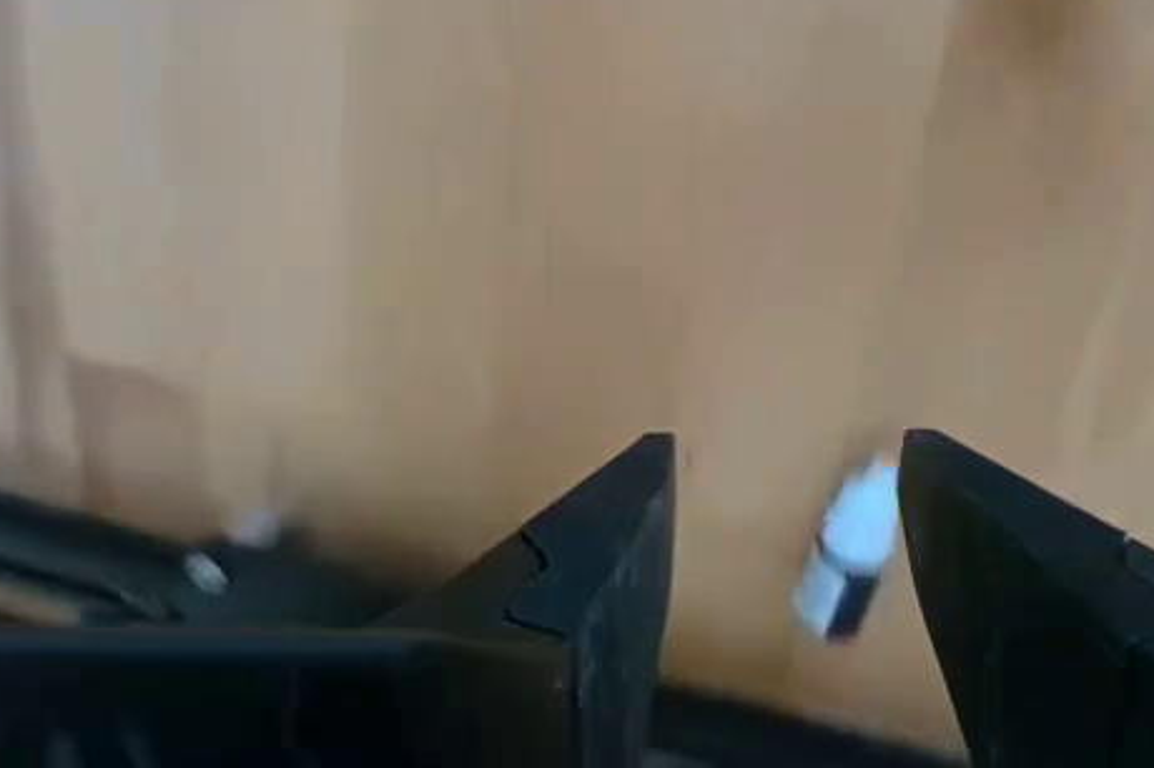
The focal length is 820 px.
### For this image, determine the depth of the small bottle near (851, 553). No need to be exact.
Approximately 9 inches

